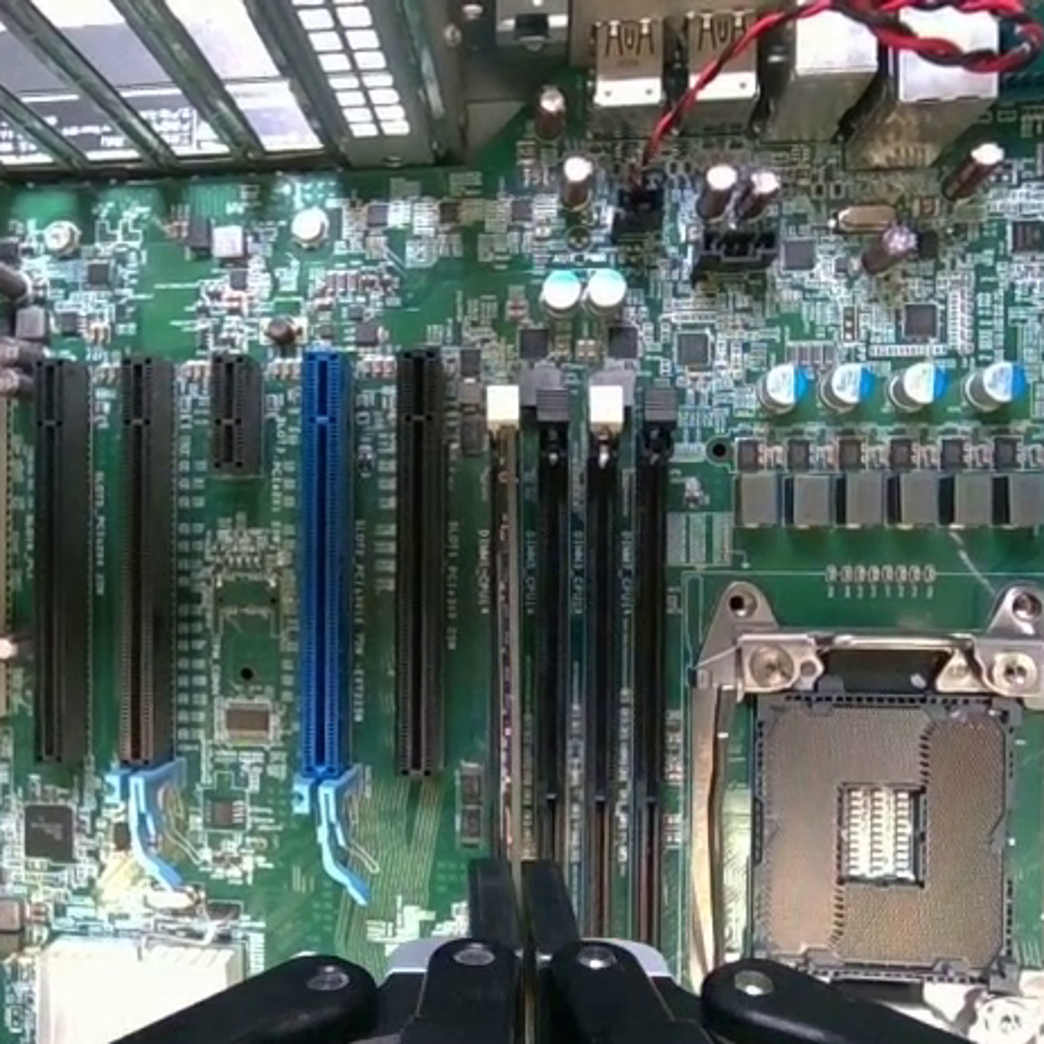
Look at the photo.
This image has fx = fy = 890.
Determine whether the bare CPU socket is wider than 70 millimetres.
No.

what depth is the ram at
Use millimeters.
189

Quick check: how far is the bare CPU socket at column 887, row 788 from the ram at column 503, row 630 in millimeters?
86

